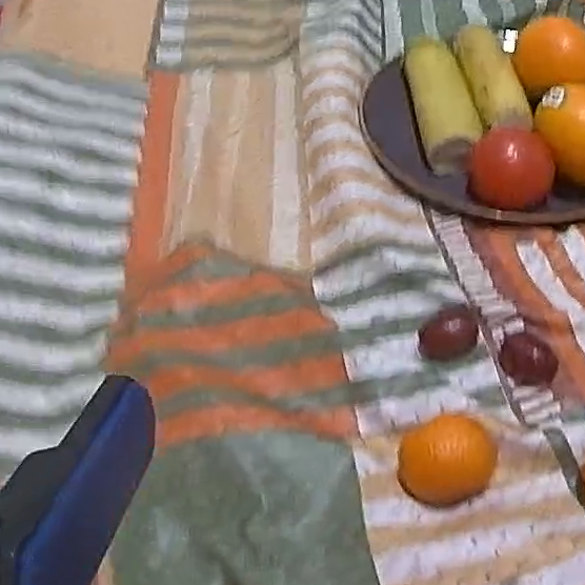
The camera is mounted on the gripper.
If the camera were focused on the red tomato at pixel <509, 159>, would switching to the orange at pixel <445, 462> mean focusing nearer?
Yes
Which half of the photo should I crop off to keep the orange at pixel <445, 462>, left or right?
Left
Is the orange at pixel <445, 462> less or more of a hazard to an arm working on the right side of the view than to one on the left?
More
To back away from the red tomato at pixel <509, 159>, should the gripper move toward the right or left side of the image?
Left
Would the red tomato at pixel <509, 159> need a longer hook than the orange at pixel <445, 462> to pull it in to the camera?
Yes
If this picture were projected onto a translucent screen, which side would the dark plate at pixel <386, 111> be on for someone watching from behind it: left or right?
Left
